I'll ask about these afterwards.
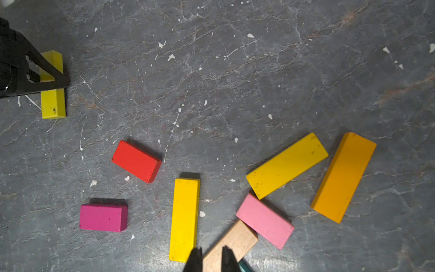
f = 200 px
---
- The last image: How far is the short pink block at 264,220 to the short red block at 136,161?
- 17.2 cm.
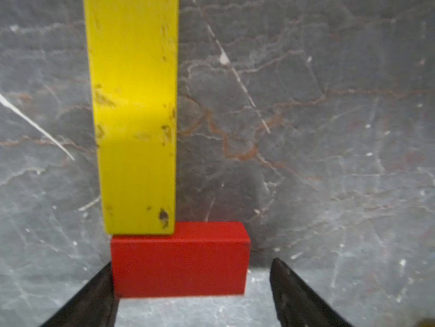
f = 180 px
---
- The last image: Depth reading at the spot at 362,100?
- 8.7 cm.
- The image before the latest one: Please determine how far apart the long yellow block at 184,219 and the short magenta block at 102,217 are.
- 10.8 cm.
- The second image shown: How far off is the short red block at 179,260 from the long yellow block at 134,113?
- 5.7 cm.
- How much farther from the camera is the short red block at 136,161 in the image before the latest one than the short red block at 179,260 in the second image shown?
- 18.8 cm.
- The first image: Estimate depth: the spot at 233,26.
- 28.3 cm.
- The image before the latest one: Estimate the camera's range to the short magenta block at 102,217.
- 26.1 cm.
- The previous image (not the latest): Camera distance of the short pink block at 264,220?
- 23.4 cm.
